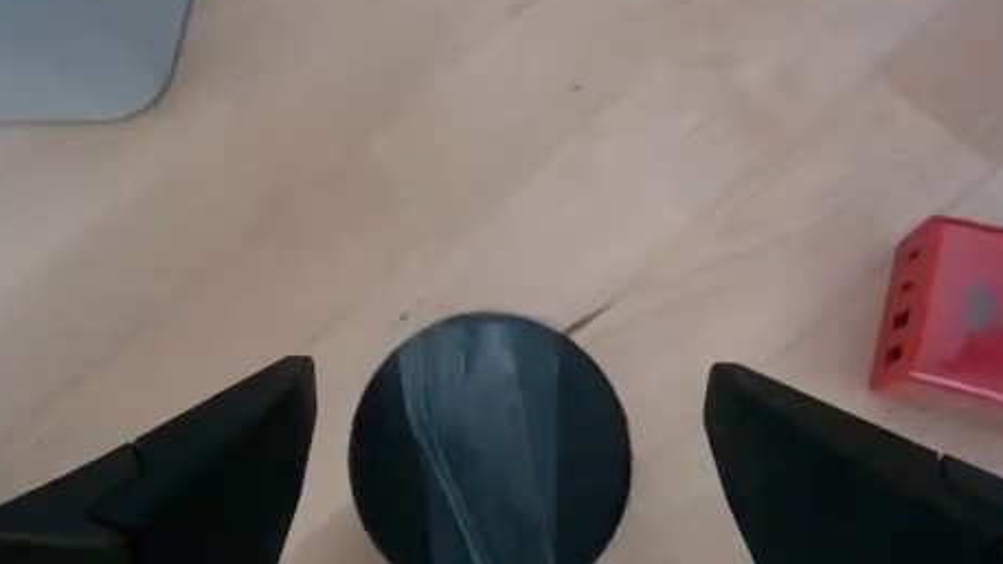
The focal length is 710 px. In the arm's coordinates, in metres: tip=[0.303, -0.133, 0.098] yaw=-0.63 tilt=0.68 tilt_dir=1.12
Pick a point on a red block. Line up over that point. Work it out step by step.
Red block: at (1001, 330)
Where the gripper would land: (509, 394)
Gap right in the picture ≈ 0.116 m
Gap up in the picture ≈ 0.021 m
Picture right, in the arm's axes = (cos(yaw), sin(yaw)) = (cos(-0.63), sin(-0.63)) = (0.808, -0.589)
Picture up, in the arm's axes = (-sin(yaw), cos(yaw)) = (0.589, 0.808)
Move = gap right · picture right + gap up · picture up = 0.116 · (0.808, -0.589) + 0.021 · (0.589, 0.808) = (0.106, -0.051) m
New position = tip + move = (0.303, -0.133) + (0.106, -0.051) = (0.409, -0.184) m
Length of the move = √(0.106² + (-0.051)²) = 0.118 m
Lined up to begin with (within 0.02 m)? 0.118 ≥ 0.02, so no
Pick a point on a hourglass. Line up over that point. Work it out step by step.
Hourglass: at (488, 455)
Where the gripper would land: (509, 394)
Gap right in the picture ≈ -0.004 m
Gap up in the picture ≈ -0.010 m
Picture right, in the arm's axes = (cos(yaw), sin(yaw)) = (cos(-0.63), sin(-0.63)) = (0.808, -0.589)
Picture up, in the arm's axes = (-sin(yaw), cos(yaw)) = (0.589, 0.808)
Move = gap right · picture right + gap up · picture up = -0.004 · (0.808, -0.589) + (-0.010) · (0.589, 0.808) = (-0.009, -0.006) m
New position = tip + move = (0.303, -0.133) + (-0.009, -0.006) = (0.294, -0.139) m
Length of the move = √((-0.009)² + (-0.006)²) = 0.011 m
Lined up to begin with (within 0.02 m)? 0.011 < 0.02, so yes
